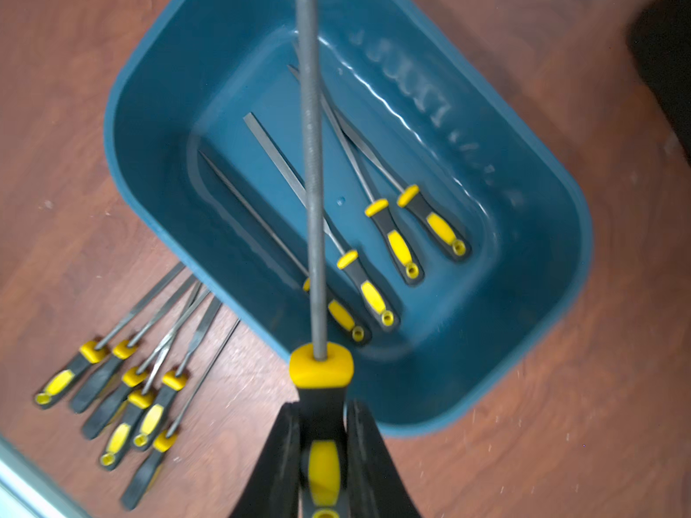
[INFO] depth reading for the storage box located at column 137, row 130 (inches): 6.5
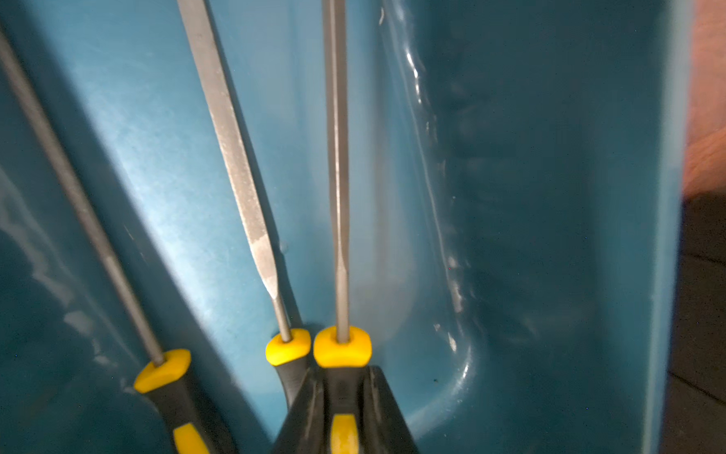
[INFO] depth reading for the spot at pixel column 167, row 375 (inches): 3.6
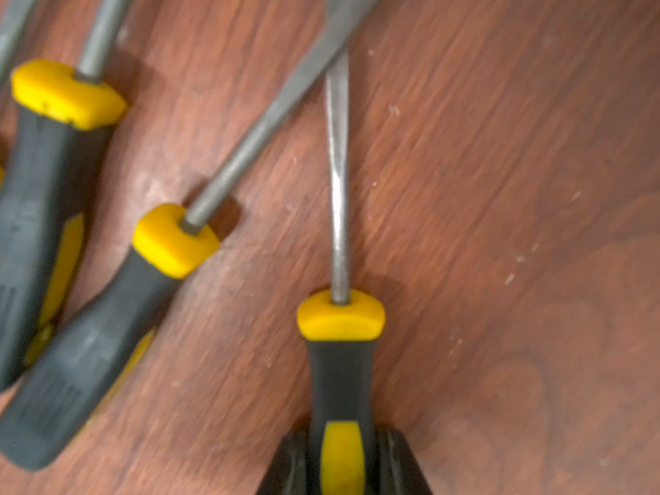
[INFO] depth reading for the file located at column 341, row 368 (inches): 3.1
